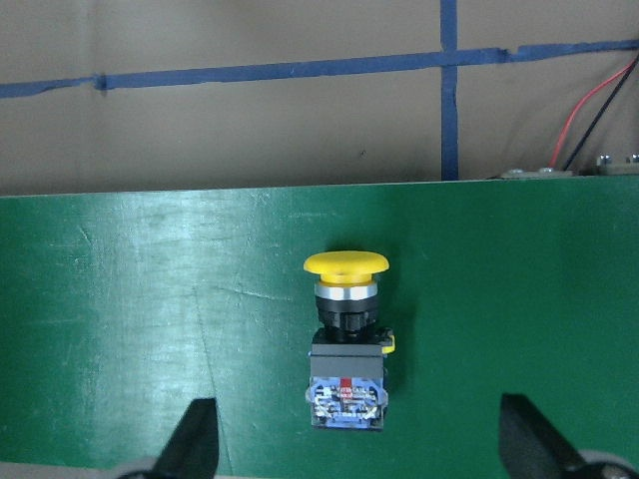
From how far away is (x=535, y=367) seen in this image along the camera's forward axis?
0.743 ft

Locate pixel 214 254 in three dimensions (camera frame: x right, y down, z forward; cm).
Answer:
(-5.7, 0.8, 24.6)

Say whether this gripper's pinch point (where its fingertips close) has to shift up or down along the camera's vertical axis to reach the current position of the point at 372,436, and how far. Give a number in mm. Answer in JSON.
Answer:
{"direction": "down", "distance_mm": 43}

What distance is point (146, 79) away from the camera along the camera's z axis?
0.320 meters

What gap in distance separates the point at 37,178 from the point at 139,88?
9.9 centimetres

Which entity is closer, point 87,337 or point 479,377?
point 479,377

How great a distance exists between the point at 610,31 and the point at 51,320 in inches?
14.59

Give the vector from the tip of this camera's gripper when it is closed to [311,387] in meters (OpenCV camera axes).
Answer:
(-0.017, 0.009, 0.050)

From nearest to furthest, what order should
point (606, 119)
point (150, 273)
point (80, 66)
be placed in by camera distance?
point (150, 273) < point (606, 119) < point (80, 66)

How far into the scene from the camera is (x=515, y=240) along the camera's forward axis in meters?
0.226

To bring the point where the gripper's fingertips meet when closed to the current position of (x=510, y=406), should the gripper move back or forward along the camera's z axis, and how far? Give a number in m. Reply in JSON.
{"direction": "back", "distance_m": 0.024}

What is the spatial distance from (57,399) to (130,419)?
0.147 feet

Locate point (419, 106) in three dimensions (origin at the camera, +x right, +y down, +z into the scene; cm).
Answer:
(6.3, -8.5, 29.6)

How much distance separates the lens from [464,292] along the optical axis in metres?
0.230

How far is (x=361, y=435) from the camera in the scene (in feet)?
0.779

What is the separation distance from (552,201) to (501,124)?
0.281 feet

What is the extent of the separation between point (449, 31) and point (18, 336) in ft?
1.037

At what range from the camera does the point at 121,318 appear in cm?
25.4

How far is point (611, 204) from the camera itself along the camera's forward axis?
8.66 inches

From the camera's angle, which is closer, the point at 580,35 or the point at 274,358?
the point at 274,358

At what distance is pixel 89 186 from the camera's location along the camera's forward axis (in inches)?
12.89

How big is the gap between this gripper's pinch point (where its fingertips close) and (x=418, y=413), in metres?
0.088

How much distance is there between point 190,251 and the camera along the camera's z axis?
248 mm

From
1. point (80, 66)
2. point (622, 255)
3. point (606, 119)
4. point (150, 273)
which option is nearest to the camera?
point (622, 255)

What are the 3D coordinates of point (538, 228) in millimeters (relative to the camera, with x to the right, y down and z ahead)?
(105, -6, 225)

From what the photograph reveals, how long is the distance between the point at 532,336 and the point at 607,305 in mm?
38
